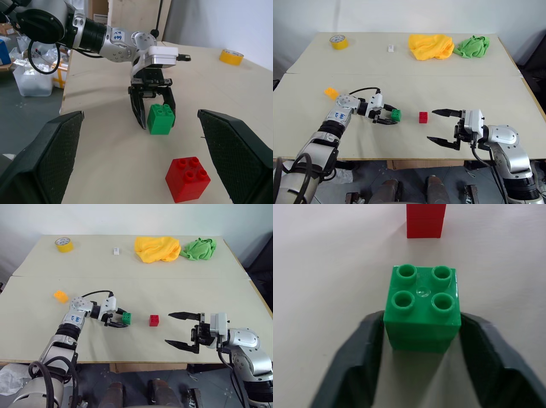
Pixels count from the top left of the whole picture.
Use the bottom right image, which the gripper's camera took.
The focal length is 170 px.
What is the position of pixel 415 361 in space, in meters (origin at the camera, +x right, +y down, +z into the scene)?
(0.003, 0.032, 0.094)

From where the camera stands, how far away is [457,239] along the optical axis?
0.499 feet

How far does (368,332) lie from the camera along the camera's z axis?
0.243ft

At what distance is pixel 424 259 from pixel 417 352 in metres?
0.082

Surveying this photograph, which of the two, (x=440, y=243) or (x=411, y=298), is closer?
(x=411, y=298)

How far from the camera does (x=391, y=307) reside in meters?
0.079

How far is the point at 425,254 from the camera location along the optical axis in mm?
145

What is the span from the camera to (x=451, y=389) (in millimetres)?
86

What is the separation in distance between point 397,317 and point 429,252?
0.297ft

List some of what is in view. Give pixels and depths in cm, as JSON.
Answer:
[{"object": "green cube", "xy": [422, 306], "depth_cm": 7.9}, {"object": "red cube", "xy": [426, 221], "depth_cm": 14.1}]

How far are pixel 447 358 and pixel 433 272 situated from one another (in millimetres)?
48

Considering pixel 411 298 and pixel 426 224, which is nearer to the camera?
pixel 411 298

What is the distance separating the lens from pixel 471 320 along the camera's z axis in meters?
0.084

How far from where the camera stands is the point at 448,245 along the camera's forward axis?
0.149 m

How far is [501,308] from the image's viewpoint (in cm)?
11.0

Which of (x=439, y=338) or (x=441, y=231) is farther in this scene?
(x=441, y=231)

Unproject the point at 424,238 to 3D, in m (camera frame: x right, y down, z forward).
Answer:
(0.014, -0.062, 0.155)
